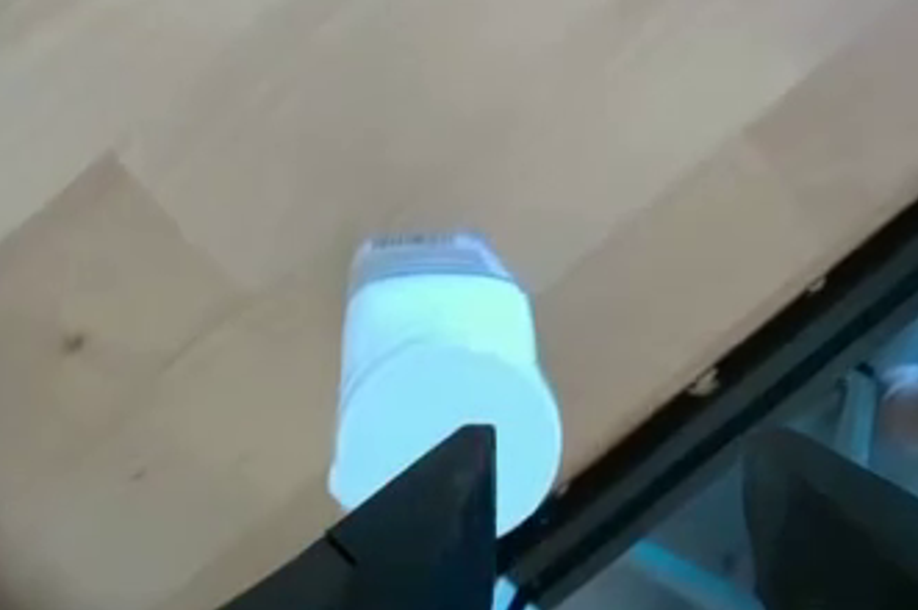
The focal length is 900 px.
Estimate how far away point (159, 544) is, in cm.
23.7
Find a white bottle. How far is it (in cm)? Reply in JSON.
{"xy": [436, 372], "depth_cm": 15.1}
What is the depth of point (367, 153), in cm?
21.5
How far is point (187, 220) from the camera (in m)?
0.212
